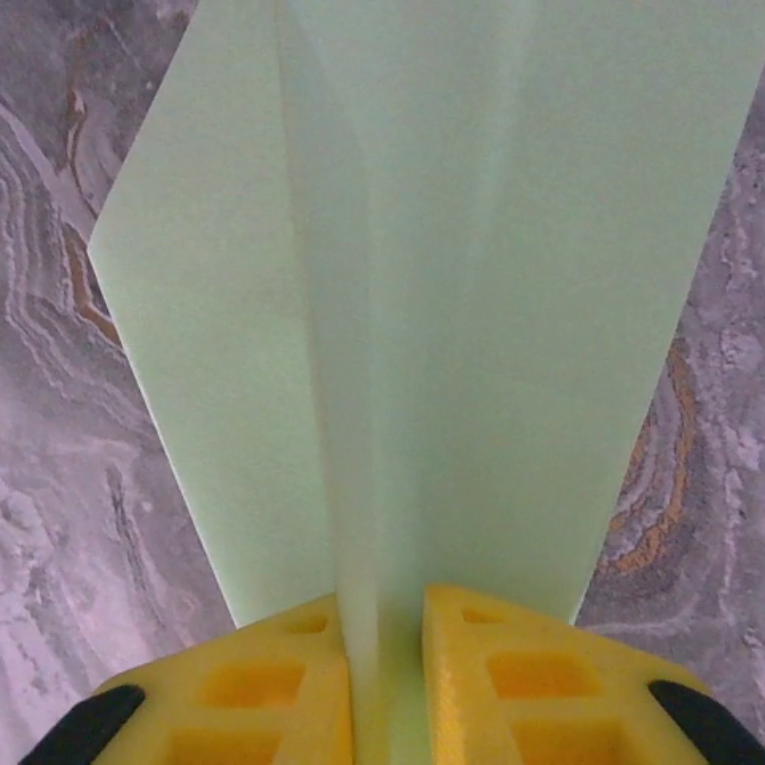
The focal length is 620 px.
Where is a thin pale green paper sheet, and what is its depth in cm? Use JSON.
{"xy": [509, 163], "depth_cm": 10.1}
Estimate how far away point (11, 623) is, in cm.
9.9
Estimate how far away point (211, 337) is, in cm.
10.2
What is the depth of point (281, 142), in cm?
10.6
